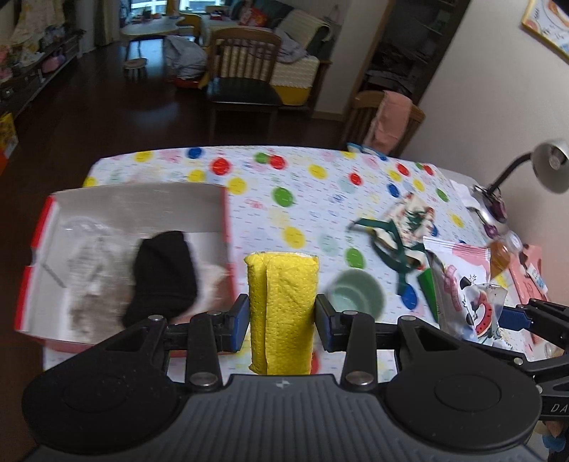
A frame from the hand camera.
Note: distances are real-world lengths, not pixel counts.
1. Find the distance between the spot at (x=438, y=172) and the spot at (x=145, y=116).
Roughly 2.01 m.
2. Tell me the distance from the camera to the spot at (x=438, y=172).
Roughly 0.73 m from the viewpoint.
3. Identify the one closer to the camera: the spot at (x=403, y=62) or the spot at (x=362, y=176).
That would be the spot at (x=362, y=176).
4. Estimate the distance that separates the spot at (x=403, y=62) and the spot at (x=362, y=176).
About 3.32 m apart.
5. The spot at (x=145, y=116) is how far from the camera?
1.74 m from the camera.
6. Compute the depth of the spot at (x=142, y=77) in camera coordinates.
Approximately 2.14 m.
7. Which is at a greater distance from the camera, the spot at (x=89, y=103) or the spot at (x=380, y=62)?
The more distant is the spot at (x=380, y=62).
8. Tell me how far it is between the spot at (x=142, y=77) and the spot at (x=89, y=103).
They're about 0.68 m apart.
